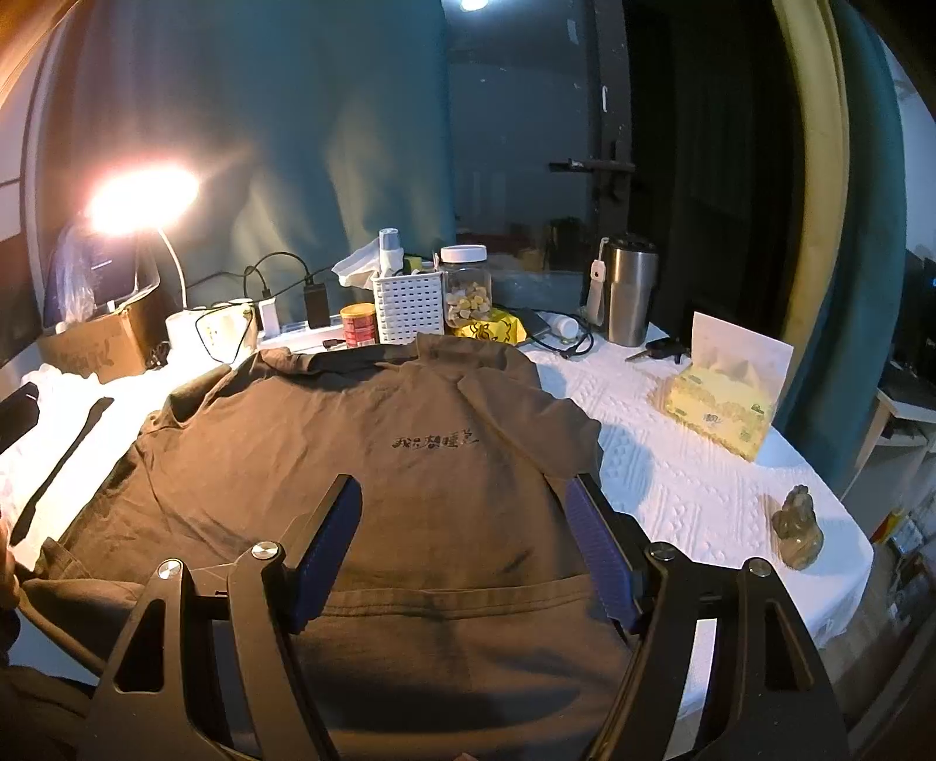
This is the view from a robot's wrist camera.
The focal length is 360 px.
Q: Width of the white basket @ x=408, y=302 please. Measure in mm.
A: Around 94 mm, I'd say.
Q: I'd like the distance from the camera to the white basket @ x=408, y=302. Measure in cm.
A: Maybe 48.8 cm.
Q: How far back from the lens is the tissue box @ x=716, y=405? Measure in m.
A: I'd say 0.294 m.
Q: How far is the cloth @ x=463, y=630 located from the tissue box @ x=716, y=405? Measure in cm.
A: Roughly 30.4 cm.
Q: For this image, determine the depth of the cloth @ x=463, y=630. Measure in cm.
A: The cloth @ x=463, y=630 sits about 17.2 cm away.
